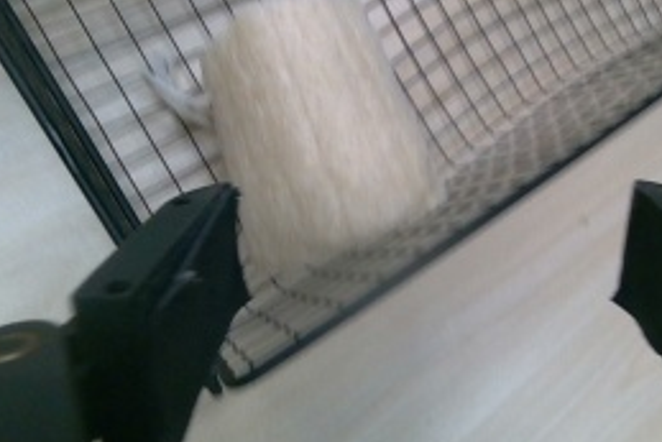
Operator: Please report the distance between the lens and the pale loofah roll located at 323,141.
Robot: 15.5cm
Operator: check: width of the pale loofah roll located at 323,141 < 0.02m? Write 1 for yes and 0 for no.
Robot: 0
